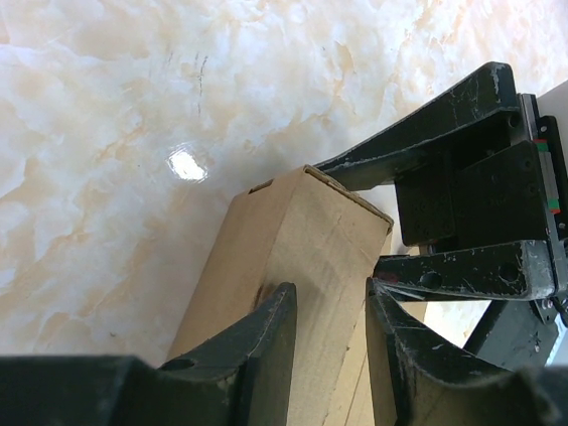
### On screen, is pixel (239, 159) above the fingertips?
yes

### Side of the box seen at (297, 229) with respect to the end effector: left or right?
left

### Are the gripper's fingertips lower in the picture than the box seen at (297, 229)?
yes

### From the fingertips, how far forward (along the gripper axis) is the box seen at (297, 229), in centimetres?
2.2

